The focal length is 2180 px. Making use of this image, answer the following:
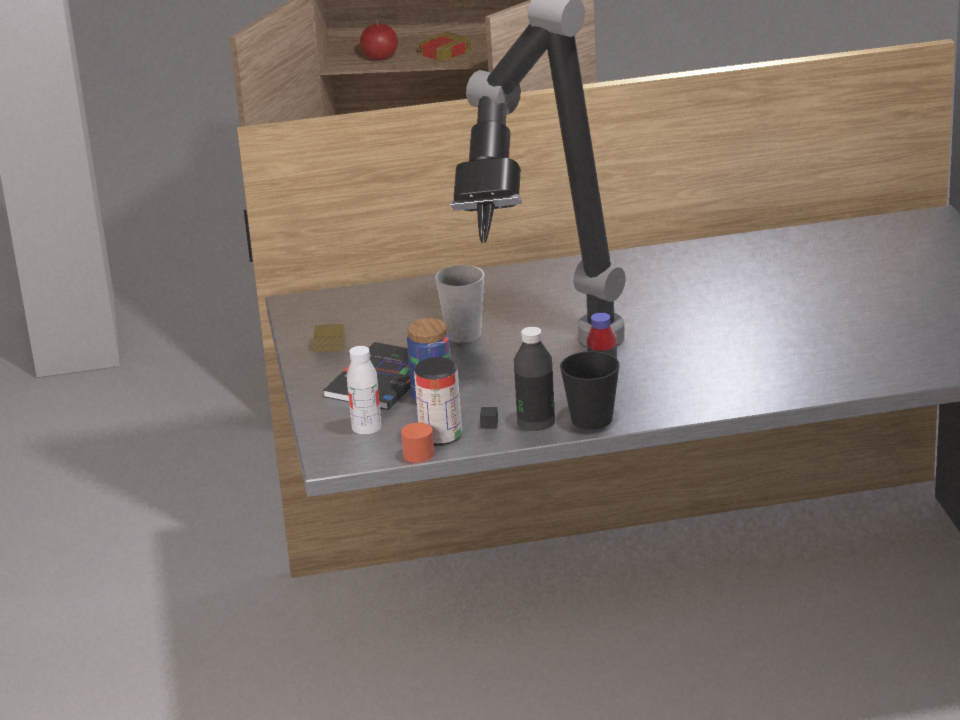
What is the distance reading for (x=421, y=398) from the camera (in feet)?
10.877

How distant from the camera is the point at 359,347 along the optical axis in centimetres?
335.3

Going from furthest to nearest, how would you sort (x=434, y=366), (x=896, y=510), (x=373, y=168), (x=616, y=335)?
(x=896, y=510) > (x=373, y=168) > (x=616, y=335) > (x=434, y=366)

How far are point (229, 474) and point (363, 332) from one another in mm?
958

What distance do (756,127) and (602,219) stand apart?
1.866 ft

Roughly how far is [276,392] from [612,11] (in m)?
3.215

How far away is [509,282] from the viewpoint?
3822mm

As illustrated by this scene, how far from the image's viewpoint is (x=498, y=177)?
130.13 inches

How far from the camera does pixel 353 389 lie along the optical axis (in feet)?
11.007

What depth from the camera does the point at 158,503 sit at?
4.459m

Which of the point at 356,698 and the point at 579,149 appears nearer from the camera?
the point at 579,149

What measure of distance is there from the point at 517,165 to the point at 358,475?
53.1cm

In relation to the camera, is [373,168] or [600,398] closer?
[600,398]

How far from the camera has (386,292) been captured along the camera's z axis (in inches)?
150.24

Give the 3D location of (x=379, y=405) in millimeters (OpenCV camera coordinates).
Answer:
(-156, 71, 3388)

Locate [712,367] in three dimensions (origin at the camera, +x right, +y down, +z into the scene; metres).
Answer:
(0.374, 0.012, 3.511)

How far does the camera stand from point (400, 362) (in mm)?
3560
